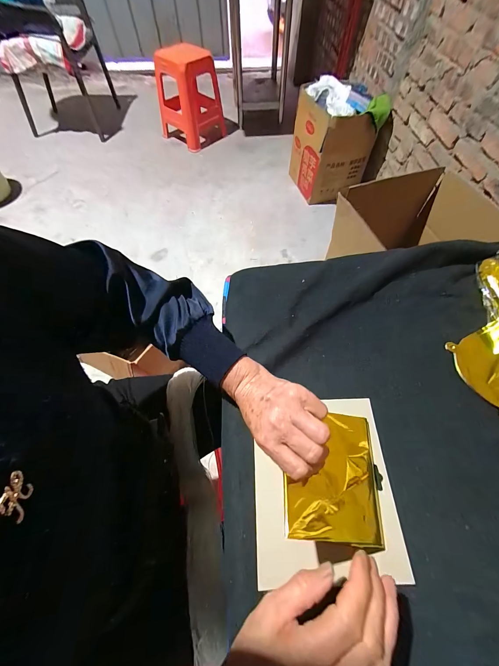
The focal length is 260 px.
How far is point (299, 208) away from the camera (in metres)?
1.605

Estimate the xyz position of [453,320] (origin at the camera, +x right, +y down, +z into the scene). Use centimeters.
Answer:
(34.0, -2.3, 41.7)

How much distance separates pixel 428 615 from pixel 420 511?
3.50 inches

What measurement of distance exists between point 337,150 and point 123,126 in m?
1.714

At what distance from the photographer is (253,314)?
0.435 m

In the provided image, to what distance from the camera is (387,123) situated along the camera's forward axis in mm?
1296

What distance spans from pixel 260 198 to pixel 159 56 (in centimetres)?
98.5

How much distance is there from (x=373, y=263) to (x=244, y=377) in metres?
0.329

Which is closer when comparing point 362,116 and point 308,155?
point 362,116

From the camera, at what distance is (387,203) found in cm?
86.7

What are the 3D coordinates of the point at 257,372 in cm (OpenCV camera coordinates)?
(1.2, 4.9, 33.3)

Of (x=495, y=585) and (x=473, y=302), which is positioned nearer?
(x=495, y=585)

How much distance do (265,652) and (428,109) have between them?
1.659 m

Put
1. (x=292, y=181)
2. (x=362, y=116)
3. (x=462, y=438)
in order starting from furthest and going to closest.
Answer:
1. (x=292, y=181)
2. (x=362, y=116)
3. (x=462, y=438)

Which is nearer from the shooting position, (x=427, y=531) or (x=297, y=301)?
(x=427, y=531)

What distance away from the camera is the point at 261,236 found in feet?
4.947

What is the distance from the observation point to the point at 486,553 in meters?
0.287

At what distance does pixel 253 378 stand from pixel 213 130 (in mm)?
2236

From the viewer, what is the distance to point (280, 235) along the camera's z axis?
1.519m

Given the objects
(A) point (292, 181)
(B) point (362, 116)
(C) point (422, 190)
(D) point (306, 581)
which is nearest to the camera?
(D) point (306, 581)

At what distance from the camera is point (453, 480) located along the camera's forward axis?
0.322m

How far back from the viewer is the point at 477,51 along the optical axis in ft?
2.709

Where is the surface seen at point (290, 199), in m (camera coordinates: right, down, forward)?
(0.275, -0.872, 1.643)
